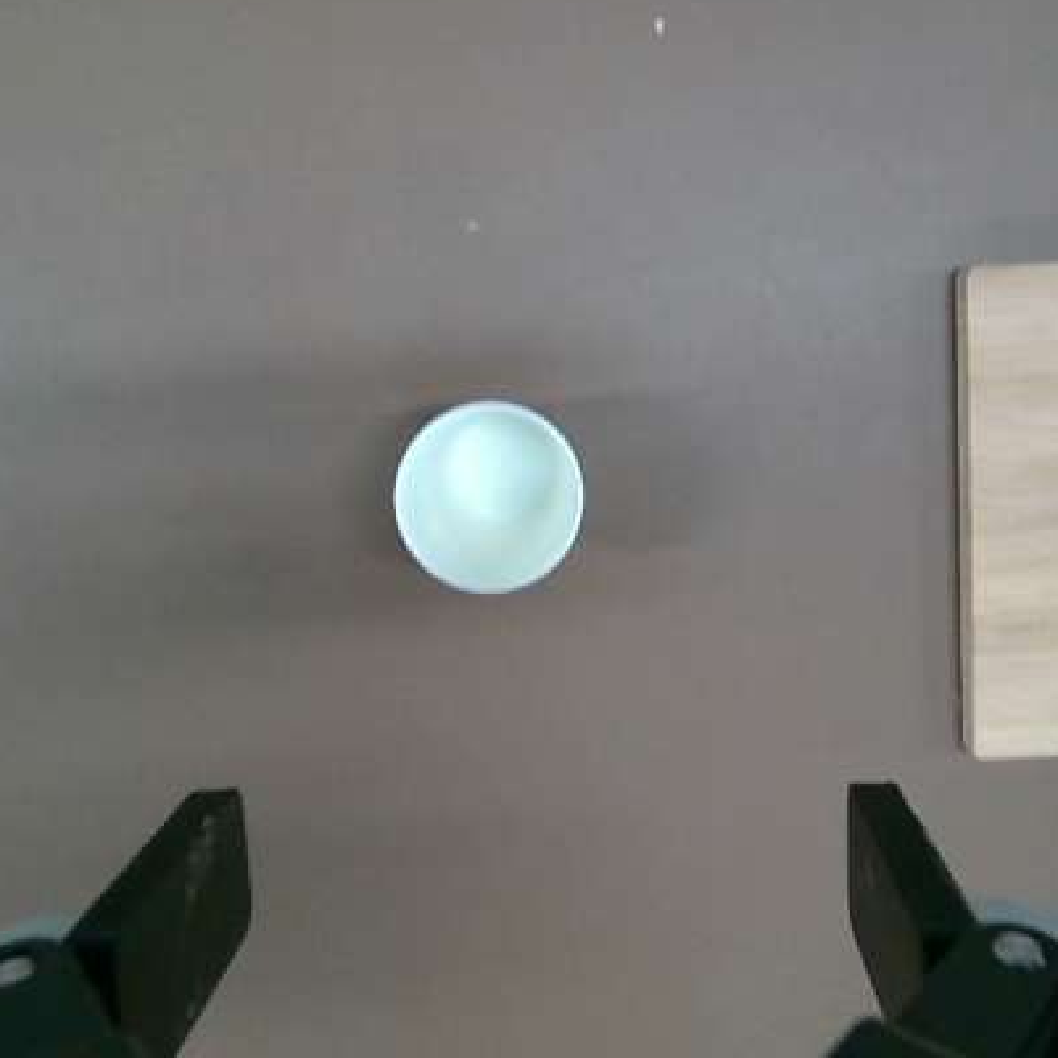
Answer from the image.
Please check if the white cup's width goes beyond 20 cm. No
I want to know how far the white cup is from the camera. Around 48.9 cm.
